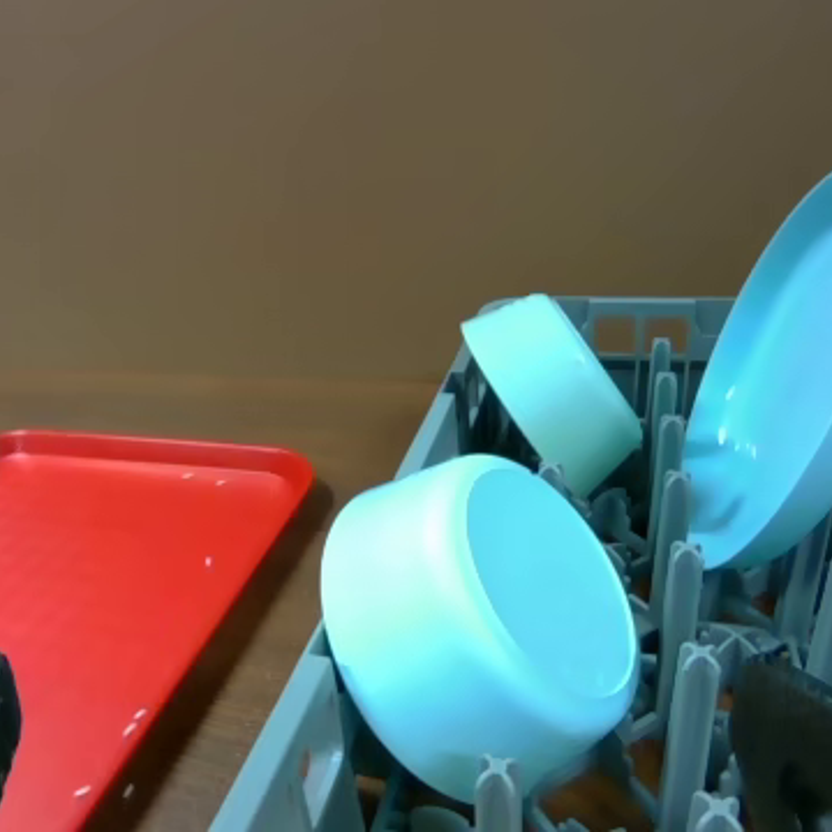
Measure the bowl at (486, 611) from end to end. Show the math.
Actual size ~ 10.0 cm
Opposite edges: (416, 473), (545, 783)
Size in the image = sqrt((545 - 416)**2 + (783 - 473)**2) = 336 px
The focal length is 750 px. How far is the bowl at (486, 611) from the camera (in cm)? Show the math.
Distance = focal length * actual size / size in the image = 750 * 10.0 / 336 = 22.3 cm
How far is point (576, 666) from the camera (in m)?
0.223
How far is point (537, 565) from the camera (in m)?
0.242
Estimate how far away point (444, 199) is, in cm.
58.6
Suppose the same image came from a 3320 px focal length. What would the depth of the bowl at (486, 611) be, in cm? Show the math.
Distance = focal length * actual size / size in the image = 3320 * 10.0 / 336 = 98.8 cm
